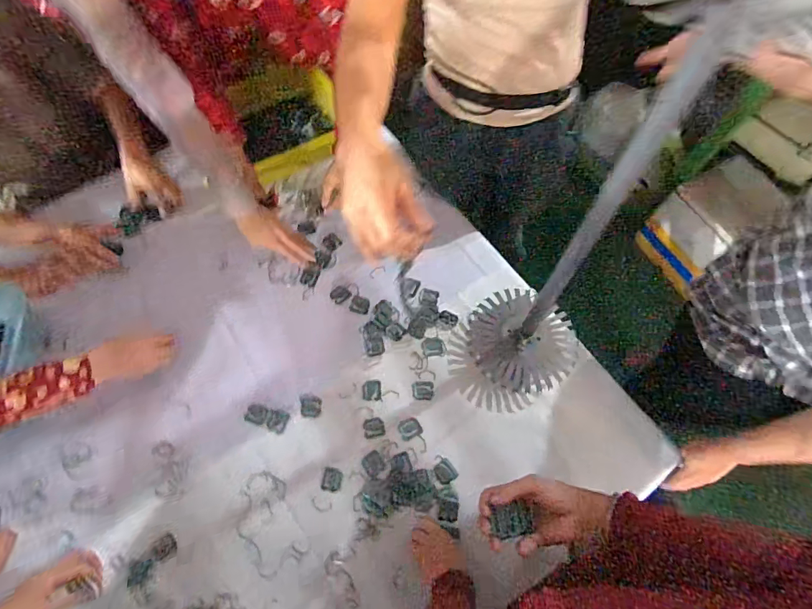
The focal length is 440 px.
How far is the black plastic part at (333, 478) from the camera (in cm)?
78.8
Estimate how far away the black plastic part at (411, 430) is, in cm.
81.6
